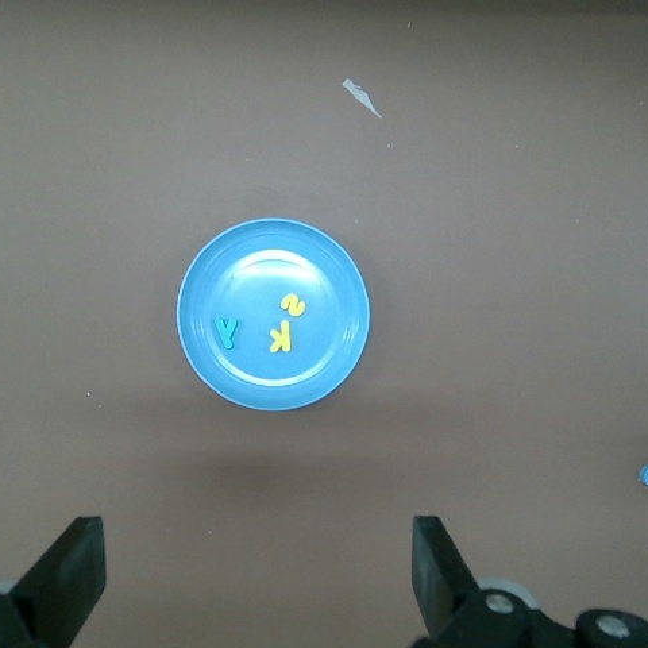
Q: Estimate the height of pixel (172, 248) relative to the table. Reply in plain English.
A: Relative to the table, the height of pixel (172, 248) is 0 millimeters.
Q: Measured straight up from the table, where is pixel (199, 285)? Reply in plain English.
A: Pixel (199, 285) is 16 millimeters above the table.
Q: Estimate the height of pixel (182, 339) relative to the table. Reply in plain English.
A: Pixel (182, 339) is 26 millimeters above the table.
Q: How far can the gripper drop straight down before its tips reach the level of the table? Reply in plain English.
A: To bring its tips level with the table, the hand must descend 401 millimeters.
